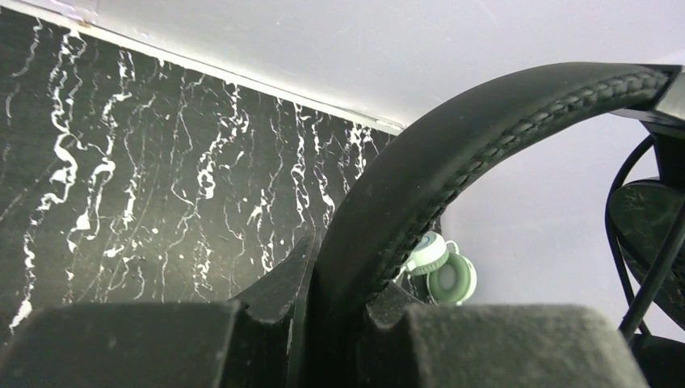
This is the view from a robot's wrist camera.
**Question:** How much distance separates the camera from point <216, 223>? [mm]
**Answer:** About 514 millimetres.

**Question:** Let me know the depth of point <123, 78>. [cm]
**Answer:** Its depth is about 47.9 centimetres.

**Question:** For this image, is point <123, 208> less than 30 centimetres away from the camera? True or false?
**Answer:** False

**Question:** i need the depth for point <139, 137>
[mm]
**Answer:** Maybe 476 millimetres.

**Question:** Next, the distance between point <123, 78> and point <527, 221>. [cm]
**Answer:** It comes to 74.1 centimetres.

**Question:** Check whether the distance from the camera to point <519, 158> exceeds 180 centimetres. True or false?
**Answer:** False

